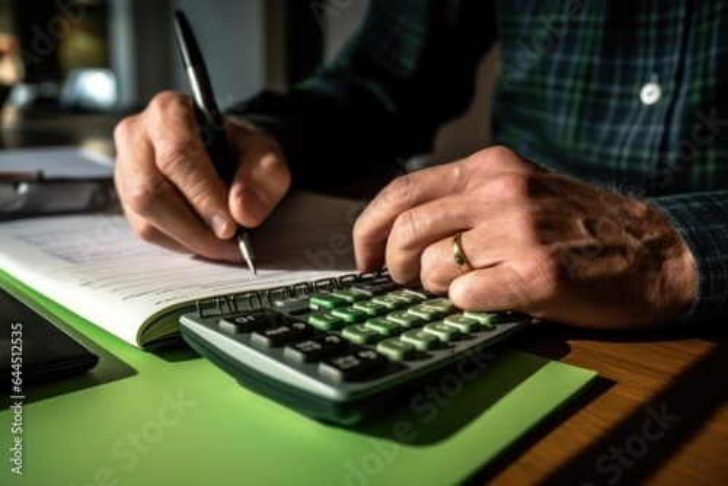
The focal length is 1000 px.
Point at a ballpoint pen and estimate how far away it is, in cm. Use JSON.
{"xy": [210, 118], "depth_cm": 53.1}
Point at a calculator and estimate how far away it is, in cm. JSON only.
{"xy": [350, 347], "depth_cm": 36.8}
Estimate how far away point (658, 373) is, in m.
0.395
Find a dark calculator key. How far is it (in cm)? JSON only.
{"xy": [353, 364], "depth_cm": 34.9}
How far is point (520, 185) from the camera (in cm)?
44.2
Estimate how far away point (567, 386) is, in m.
0.374
